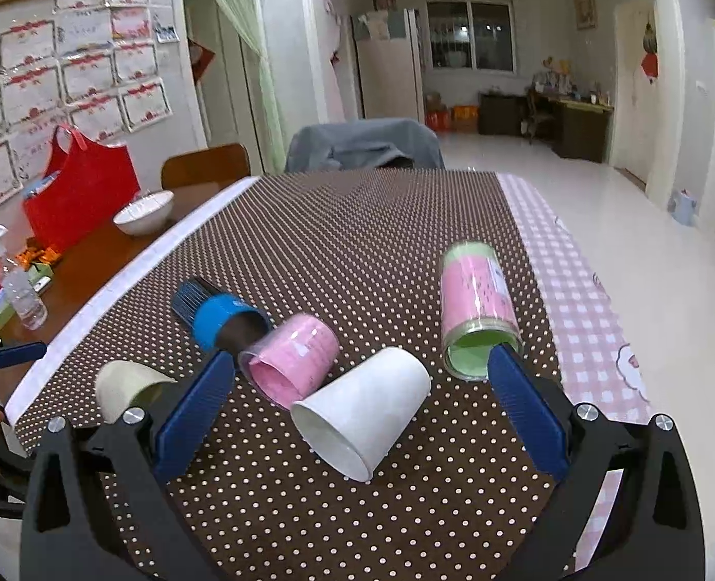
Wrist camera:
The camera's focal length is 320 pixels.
Between the pink checked cloth at (x=580, y=301) and the brown dotted tablecloth at (x=359, y=228), what's closest to the camera?
It looks like the pink checked cloth is nearer.
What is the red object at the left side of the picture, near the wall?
It is a red bag with handles.
Can you tell how far the white paper cup at (x=362, y=412) is from the camera (centimetres)? A rough figure will do.
Approximately 19 centimetres.
Tell me whether the grey cover at (x=364, y=144) is closer to the camera than the point at (x=259, y=28).
yep
Tell me the distance from the viewpoint to the pink cup at (x=289, y=355). Answer in centimetres. A rough figure will do.
The depth is 24 centimetres.
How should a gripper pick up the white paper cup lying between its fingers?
Close on its sides gently, since a thin paper cup crushes easily.
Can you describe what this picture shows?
A gripper with blue pads reaches over a table where cups and other containers lie on a patterned cloth, with a bright room stretching out behind it.
